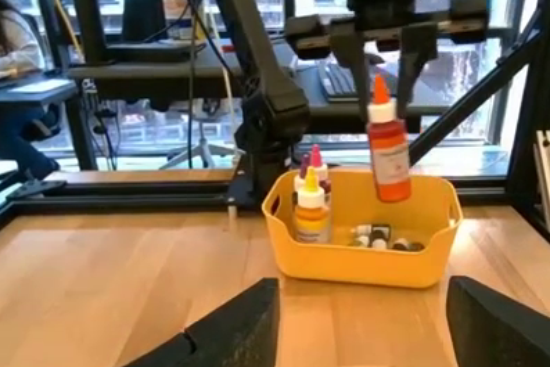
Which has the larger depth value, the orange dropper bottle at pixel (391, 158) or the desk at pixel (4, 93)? The desk.
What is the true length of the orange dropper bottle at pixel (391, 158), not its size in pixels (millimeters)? 117 millimeters.
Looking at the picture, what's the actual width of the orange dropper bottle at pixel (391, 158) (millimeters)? 35 millimeters.
